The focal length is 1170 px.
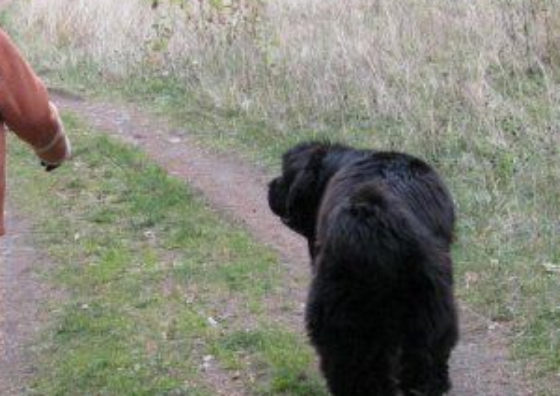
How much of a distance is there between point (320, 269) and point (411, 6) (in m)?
7.88

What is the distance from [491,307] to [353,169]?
1.82m

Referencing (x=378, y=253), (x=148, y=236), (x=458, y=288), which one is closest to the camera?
(x=378, y=253)

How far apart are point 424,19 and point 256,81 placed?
1.77 m

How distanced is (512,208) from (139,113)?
18.1 ft

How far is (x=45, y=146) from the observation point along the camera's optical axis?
16.0 feet

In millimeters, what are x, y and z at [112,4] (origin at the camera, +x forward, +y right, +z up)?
(15829, -2273, 2637)

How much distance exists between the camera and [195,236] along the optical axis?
8109mm

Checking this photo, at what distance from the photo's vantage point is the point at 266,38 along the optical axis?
1276 cm

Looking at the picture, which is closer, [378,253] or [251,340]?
[378,253]

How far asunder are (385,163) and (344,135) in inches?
199

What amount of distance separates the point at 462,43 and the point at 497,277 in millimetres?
4616

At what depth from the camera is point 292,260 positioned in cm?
756

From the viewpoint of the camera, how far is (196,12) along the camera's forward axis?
14647mm

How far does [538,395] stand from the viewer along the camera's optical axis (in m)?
5.40

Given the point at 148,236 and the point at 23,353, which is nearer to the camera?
the point at 23,353

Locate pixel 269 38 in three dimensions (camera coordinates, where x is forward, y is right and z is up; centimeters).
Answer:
(1282, -11, 174)

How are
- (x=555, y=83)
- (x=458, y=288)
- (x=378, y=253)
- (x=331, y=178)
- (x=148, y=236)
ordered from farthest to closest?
(x=555, y=83) > (x=148, y=236) > (x=458, y=288) > (x=331, y=178) > (x=378, y=253)

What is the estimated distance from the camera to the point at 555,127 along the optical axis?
8.92 metres

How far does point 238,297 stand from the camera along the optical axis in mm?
6874

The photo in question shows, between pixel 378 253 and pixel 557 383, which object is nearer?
pixel 378 253

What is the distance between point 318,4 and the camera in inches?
528

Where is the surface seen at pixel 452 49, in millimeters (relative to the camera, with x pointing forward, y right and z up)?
(11072, 1594, 1379)
